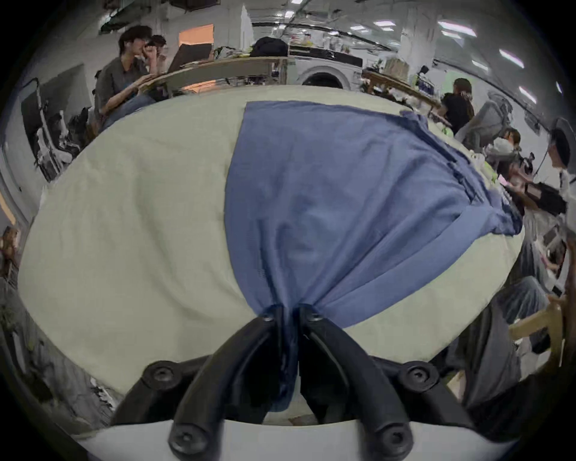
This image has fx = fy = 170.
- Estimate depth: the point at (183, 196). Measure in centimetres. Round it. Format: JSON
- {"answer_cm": 15}
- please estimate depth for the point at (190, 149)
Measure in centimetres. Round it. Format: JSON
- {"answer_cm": 20}
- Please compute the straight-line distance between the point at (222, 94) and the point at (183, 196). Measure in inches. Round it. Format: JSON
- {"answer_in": 24}
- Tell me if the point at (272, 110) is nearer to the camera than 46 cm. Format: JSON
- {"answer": true}
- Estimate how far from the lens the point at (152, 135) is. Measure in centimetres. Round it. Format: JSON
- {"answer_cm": 25}
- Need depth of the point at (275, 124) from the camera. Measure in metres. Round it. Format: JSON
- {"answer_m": 0.26}
